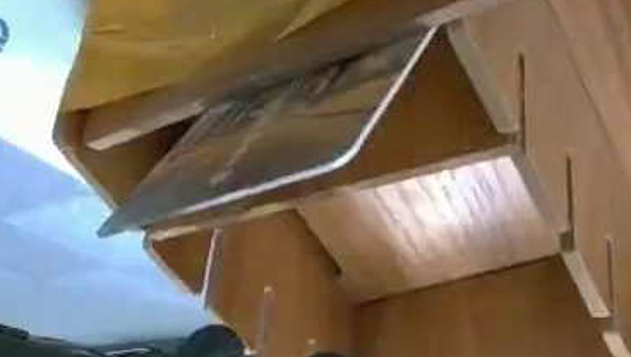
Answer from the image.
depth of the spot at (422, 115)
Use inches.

The camera is 5.7 in from the spot at (422, 115).

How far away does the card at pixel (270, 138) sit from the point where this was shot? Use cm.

Around 11.8 cm.

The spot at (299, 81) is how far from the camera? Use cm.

Its depth is about 13.6 cm.

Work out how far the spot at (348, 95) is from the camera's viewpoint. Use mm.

Roughly 115 mm.

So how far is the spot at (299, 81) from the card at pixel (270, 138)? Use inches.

Estimated: 0.9 in.

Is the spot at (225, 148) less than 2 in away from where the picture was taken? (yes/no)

no

